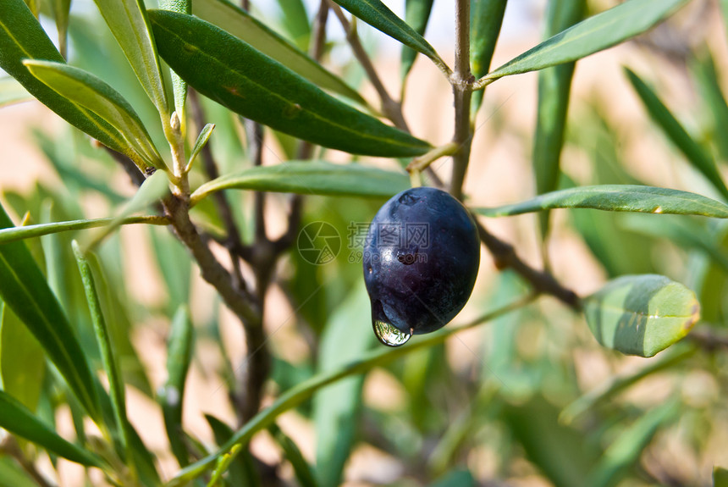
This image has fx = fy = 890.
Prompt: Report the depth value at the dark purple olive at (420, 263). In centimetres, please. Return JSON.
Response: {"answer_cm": 12.6}

